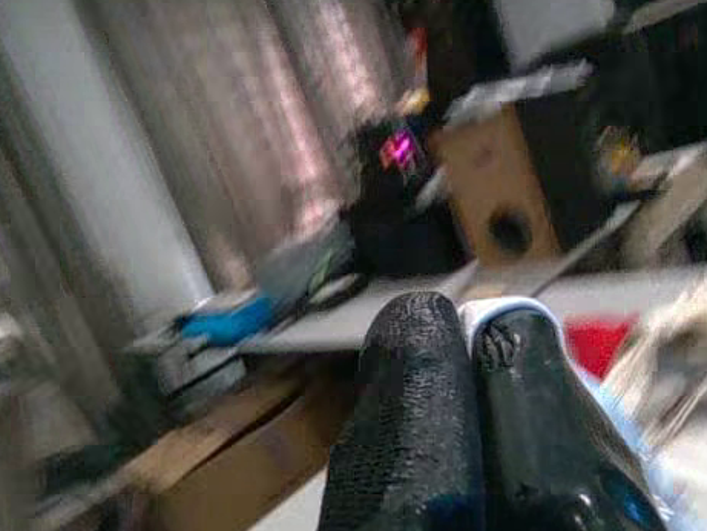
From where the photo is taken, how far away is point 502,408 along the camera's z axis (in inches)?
2.62

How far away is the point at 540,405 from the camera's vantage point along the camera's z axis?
0.065 metres

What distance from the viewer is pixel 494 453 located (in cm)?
6.3

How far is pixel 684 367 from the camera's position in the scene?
0.536 metres

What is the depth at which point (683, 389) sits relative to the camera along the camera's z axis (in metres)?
0.524

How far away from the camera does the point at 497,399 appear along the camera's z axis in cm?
6.8

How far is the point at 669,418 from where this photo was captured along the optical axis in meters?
0.518

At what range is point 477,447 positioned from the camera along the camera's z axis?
64 mm

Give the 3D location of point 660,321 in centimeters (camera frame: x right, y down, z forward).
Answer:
(29.3, 5.4, 56.9)

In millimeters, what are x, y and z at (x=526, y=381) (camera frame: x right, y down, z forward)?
(20, 13, 69)

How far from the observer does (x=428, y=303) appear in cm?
9.0
